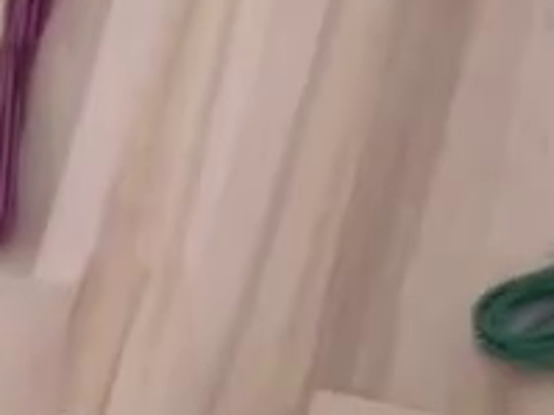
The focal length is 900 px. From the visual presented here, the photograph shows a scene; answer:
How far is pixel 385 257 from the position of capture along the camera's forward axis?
32.4cm

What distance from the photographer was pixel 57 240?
353 millimetres

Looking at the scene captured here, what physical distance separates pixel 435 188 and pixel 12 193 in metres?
0.16

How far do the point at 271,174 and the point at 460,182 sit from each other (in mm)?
65

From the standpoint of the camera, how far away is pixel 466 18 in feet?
1.16

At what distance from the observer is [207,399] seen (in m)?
0.32

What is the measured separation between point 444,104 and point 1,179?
169 mm

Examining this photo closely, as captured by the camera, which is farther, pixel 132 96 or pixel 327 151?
pixel 132 96

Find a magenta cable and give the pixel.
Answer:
[9, 65]

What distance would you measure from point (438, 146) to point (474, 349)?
7.3 cm

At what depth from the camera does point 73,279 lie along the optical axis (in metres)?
0.34

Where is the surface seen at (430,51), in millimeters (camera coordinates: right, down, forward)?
(52, -54, 350)

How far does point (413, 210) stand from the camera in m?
0.33

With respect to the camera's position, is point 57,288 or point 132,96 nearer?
point 57,288

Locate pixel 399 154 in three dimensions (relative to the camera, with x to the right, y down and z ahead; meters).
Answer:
(0.041, -0.017, 0.337)

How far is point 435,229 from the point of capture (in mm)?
324

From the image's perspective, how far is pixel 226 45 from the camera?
0.37 metres

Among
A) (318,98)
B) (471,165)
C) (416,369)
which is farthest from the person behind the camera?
(318,98)
